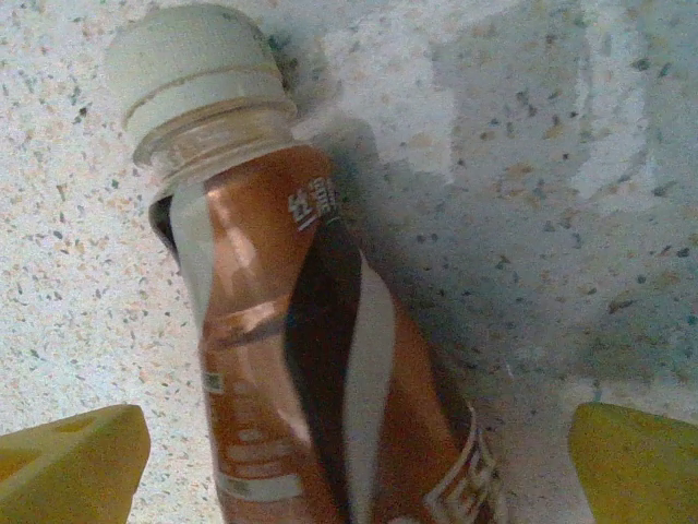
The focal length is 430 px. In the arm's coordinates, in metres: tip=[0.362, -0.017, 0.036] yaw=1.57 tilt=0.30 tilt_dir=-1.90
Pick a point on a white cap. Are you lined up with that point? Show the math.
White cap: at (188, 59)
Going straight down, the gripper lands at: (356, 425)
Gap right in the picture ≈ -0.028 m
Gap up in the picture ≈ 0.073 m
Picture right, in the arm's axes = (cos(yaw), sin(yaw)) = (cos(1.57), sin(1.57)) = (0.001, 1.000)
Picture up, in the arm's axes = (-sin(yaw), cos(yaw)) = (-1.000, 0.001)
Move = gap right × picture right + gap up × picture up = -0.028 × (0.001, 1.000) + 0.073 × (-1.000, 0.001) = (-0.073, -0.028) m
New position = tip + move = (0.362, -0.017) + (-0.073, -0.028) = (0.289, -0.045) m
Length of the move = √((-0.073)² + (-0.028)²) = 0.078 m
Lined up (within 0.02 m)? 0.078 ≥ 0.02, so no
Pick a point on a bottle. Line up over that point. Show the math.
Bottle: at (333, 431)
Going straight down, the gripper lands at: (356, 425)
Gap right in the picture ≈ 0.000 m
Gap up in the picture ≈ 0.014 m
Picture right, in the arm's axes = (cos(yaw), sin(yaw)) = (cos(1.57), sin(1.57)) = (0.001, 1.000)
Picture up, in the arm's axes = (-sin(yaw), cos(yaw)) = (-1.000, 0.001)
Move = gap right × picture right + gap up × picture up = 0.000 × (0.001, 1.000) + 0.014 × (-1.000, 0.001) = (-0.014, 0.000) m
New position = tip + move = (0.362, -0.017) + (-0.014, 0.000) = (0.348, -0.017) m
Length of the move = √((-0.014)² + 0.000²) = 0.014 m
Lined up before the move (within 0.02 m)? 0.014 < 0.02, so yes
